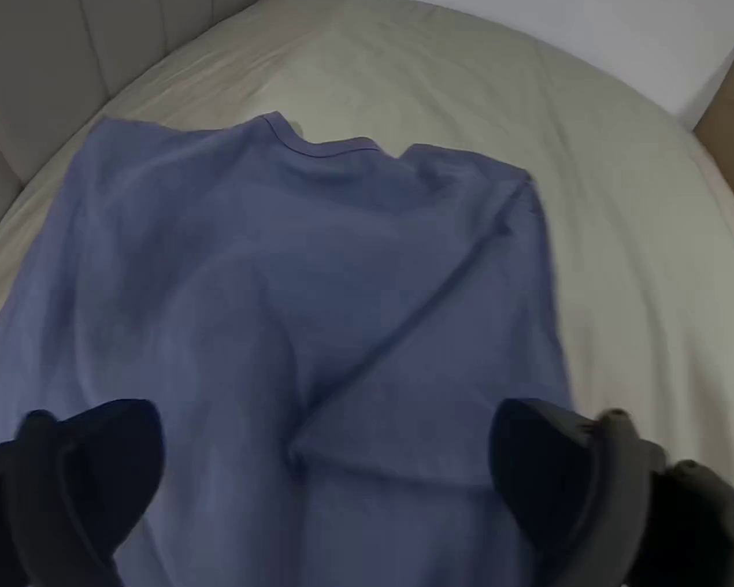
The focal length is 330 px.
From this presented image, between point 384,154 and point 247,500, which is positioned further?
point 384,154

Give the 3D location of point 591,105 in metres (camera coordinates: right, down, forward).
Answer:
(0.353, -0.267, 0.371)

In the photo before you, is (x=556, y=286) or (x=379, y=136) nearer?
(x=556, y=286)

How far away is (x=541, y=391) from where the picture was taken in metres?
0.179

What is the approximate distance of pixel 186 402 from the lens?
14.9 centimetres

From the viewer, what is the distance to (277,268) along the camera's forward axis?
0.192 metres

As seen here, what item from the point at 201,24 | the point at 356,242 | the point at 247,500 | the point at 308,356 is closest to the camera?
the point at 247,500

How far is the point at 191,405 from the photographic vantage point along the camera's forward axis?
14.8 centimetres

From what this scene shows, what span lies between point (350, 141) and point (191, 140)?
136mm

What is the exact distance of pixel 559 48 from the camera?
492mm

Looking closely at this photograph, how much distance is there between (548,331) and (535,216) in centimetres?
9.8

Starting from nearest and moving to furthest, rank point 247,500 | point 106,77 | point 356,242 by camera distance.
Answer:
point 247,500 < point 356,242 < point 106,77

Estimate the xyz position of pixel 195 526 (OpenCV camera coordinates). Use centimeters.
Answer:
(-7.6, 11.5, 11.9)

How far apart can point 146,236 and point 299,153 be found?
0.436 feet

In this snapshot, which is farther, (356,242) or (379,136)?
(379,136)

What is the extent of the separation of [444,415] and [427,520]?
56 mm

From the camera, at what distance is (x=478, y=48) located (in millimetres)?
398

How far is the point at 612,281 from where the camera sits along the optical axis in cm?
22.5

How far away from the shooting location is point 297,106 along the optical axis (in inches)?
10.74

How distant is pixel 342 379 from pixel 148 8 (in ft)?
1.670

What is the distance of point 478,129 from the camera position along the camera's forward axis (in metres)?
0.287

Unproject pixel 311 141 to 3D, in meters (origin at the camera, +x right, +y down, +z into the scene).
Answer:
(-0.045, -0.126, 0.250)

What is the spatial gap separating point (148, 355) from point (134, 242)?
82 millimetres
